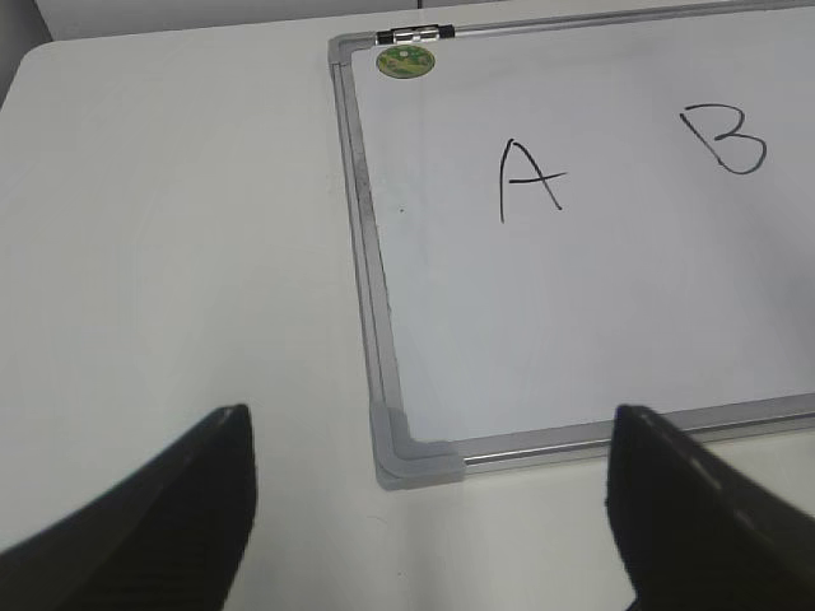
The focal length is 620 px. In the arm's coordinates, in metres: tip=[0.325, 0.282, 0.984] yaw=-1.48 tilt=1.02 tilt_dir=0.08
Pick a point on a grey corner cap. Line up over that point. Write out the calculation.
Grey corner cap: pixel (409, 463)
Going straight down, the gripper lands: below the picture
Error right in the picture ≈ 0.002 m
Error up in the picture ≈ 0.088 m
Picture right, in the arm's axes = (cos(yaw), sin(yaw)) = (cos(-1.48), sin(-1.48)) = (0.091, -0.996)
Picture up, in the arm's axes = (-sin(yaw), cos(yaw)) = (0.996, 0.091)
Move = error right × picture right + error up × picture up = 0.002 × (0.091, -0.996) + 0.088 × (0.996, 0.091) = (0.088, 0.006) m
Target = tip + move = (0.325, 0.282) + (0.088, 0.006) = (0.413, 0.288) m
Length of the move = √(0.088² + 0.006²) = 0.088 m
Lined up already (within 0.02 m)? 0.088 ≥ 0.02, so no
